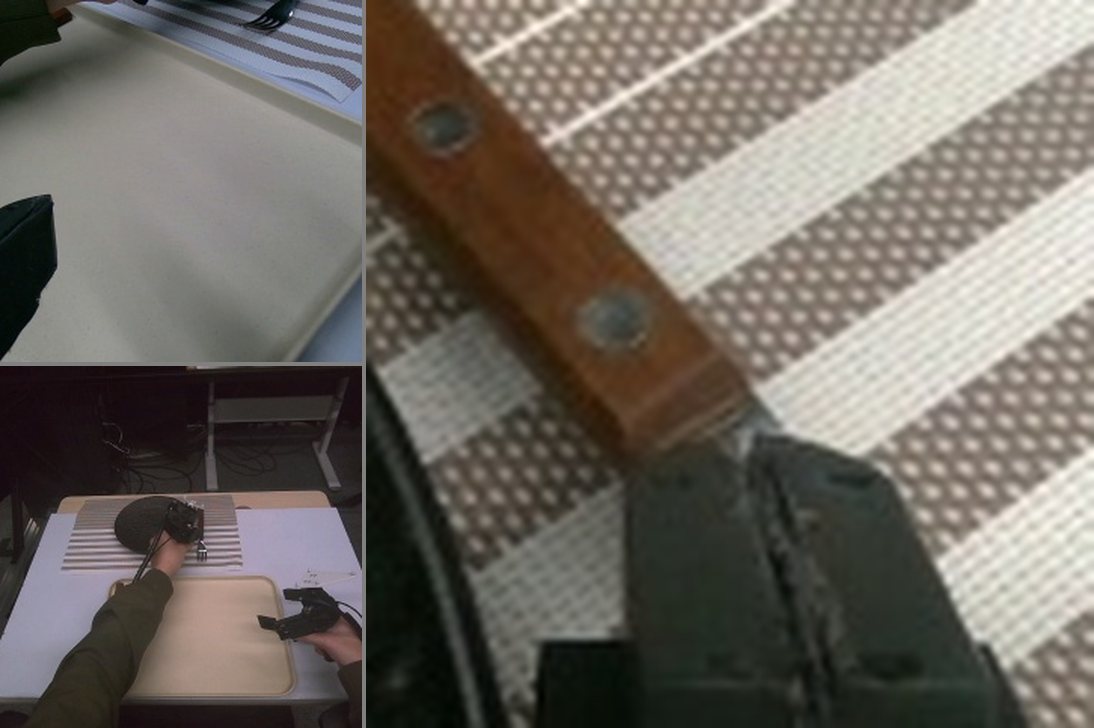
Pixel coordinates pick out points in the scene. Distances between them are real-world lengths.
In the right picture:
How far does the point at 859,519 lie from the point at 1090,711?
0.139ft

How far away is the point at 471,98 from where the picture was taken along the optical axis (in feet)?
0.45

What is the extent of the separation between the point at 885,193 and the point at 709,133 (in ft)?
0.06

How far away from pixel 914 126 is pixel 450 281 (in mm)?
49

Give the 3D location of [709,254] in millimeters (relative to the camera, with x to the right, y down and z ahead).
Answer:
(-2, -10, 144)

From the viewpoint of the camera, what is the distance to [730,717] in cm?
7.7

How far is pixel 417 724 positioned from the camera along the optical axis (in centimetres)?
9.7

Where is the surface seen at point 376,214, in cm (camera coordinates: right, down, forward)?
(-3.5, -1.5, 14.5)

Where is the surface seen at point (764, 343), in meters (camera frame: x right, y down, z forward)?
(0.003, -0.002, 0.140)

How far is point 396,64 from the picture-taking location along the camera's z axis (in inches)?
5.49

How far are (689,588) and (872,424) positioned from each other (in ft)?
0.17

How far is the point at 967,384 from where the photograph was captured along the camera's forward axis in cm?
13.8

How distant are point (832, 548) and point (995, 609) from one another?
4.2cm

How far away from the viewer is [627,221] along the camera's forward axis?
0.479ft

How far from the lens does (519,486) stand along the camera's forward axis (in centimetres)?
13.1

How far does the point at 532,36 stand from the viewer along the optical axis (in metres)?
0.16

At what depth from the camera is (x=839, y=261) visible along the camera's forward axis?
0.473 ft

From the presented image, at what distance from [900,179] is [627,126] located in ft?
0.09
